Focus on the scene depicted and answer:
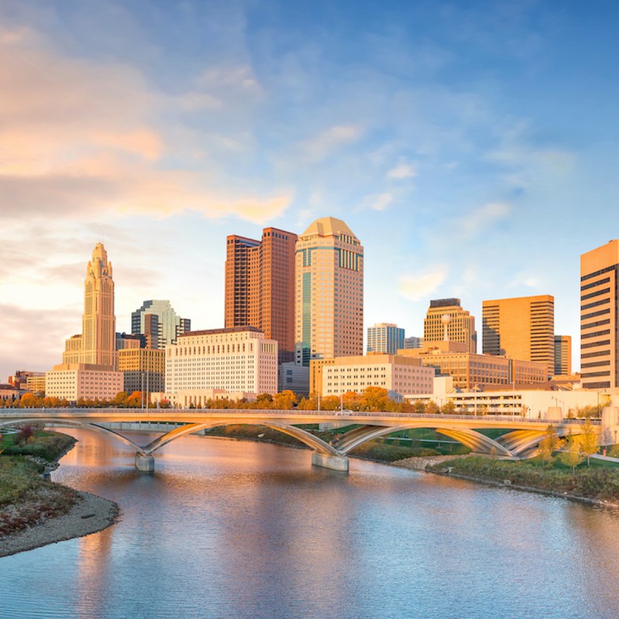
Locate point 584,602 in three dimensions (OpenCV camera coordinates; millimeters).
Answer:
(15510, 16513, 42594)

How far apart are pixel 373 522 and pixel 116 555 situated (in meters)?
22.9

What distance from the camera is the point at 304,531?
198 ft

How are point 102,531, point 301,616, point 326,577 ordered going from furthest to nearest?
point 102,531 > point 326,577 > point 301,616

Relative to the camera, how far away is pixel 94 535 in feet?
186

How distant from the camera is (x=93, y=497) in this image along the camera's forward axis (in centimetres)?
7269

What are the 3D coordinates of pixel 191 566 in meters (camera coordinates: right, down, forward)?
(-7.55, 16.46, 48.34)

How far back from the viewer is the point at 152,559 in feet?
163

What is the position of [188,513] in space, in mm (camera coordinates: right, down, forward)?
(-10800, 18184, 67375)

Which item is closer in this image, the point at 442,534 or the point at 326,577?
the point at 326,577

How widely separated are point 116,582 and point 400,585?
1685 cm

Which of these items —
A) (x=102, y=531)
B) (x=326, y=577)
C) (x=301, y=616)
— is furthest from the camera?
(x=102, y=531)

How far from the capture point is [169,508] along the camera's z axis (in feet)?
229

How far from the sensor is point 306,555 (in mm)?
52344

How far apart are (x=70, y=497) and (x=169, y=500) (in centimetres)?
1014

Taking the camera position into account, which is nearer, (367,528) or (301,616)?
(301,616)

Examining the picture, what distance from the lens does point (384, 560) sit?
51312mm

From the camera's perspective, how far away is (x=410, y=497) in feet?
254

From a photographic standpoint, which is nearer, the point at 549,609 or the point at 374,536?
the point at 549,609

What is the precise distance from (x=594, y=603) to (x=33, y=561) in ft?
112

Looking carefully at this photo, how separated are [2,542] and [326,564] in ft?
73.1

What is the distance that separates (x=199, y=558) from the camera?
50.7m

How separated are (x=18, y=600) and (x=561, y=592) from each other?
30.7 meters
